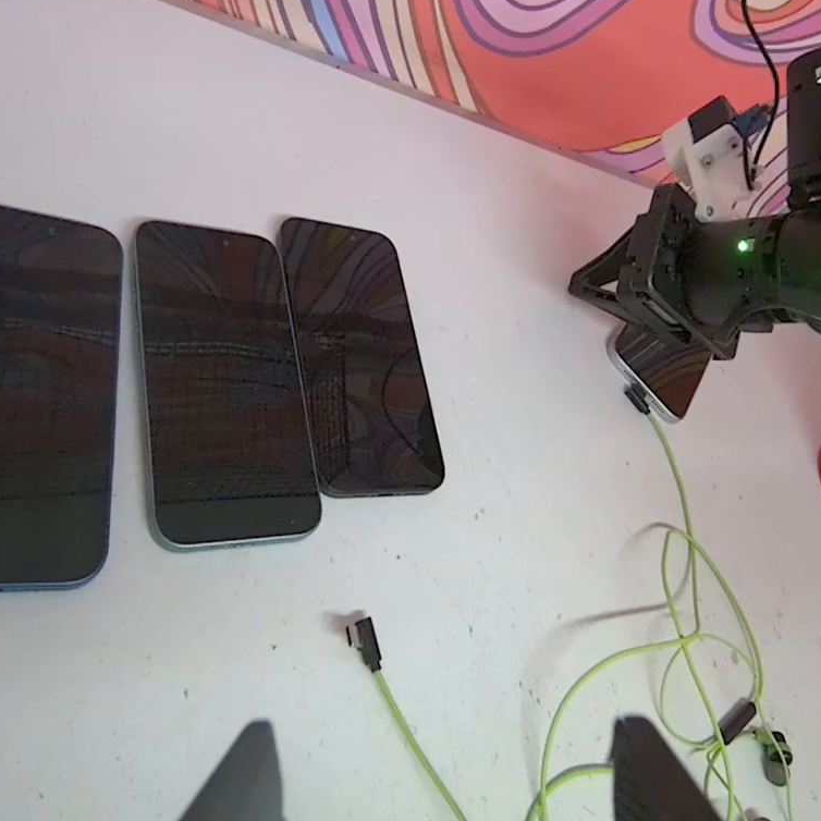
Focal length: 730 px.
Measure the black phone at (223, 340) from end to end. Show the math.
Real size ≈ 14.6 cm
Edges: (216, 230), (238, 542)
Size in pixels = sqrt((238 - 216)^2 + (542 - 230)^2) = 313 px
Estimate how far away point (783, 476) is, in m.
0.555
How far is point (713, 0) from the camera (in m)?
0.581
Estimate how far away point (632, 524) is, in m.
0.437
